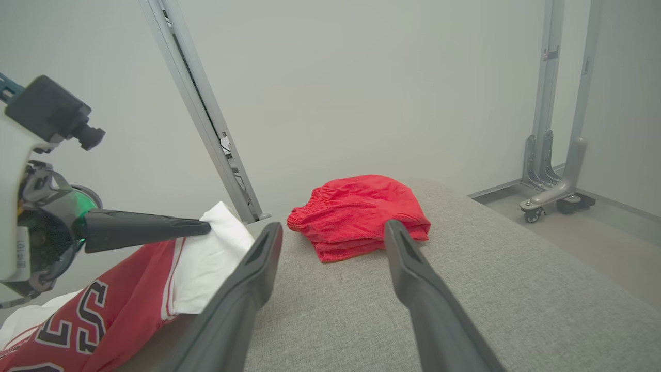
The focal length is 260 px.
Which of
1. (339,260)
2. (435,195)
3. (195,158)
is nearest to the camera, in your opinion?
(339,260)

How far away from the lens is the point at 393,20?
2.156 ft

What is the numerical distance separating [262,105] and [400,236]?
25.90 inches

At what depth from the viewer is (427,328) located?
6.6 centimetres

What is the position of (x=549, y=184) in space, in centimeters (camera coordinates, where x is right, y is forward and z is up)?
(76.6, 87.5, 0.7)

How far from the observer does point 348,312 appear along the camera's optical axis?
243 mm

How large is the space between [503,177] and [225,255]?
1.014 m

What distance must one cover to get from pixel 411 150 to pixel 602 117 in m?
0.511

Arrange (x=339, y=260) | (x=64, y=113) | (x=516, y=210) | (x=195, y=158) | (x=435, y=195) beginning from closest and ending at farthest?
(x=64, y=113), (x=339, y=260), (x=435, y=195), (x=195, y=158), (x=516, y=210)

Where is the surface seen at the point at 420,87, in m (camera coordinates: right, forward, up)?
(0.259, 0.737, 0.286)

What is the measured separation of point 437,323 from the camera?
0.065 m

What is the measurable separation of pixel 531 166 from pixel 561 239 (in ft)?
1.031

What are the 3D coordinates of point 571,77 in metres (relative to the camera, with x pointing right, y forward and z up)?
(0.737, 0.747, 0.334)

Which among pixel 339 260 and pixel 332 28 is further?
pixel 332 28

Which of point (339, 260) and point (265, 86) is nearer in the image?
point (339, 260)

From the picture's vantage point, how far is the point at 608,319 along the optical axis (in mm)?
186

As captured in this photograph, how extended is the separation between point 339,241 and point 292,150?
0.486 meters

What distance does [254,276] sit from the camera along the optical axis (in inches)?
3.08

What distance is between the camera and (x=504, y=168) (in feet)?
2.979

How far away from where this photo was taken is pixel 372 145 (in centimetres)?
77.8

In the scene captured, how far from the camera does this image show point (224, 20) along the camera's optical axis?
58.7cm

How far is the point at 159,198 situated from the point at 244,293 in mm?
769
